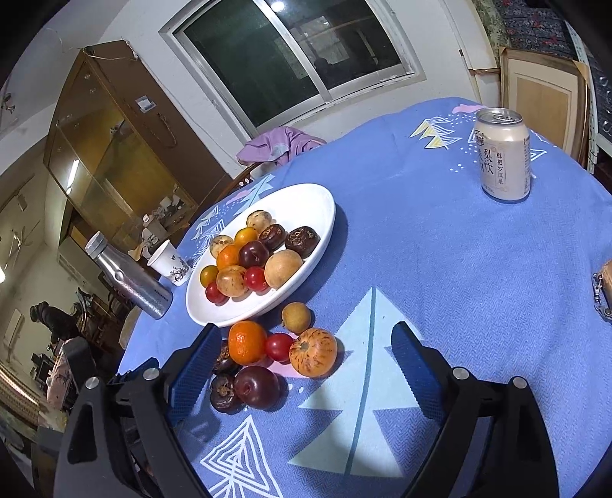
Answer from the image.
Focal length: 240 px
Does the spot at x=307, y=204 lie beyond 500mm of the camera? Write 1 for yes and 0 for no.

0

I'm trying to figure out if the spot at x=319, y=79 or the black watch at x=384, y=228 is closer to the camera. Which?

Not found

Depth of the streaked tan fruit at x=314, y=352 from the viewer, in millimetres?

167

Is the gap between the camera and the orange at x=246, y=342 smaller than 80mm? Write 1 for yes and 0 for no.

0

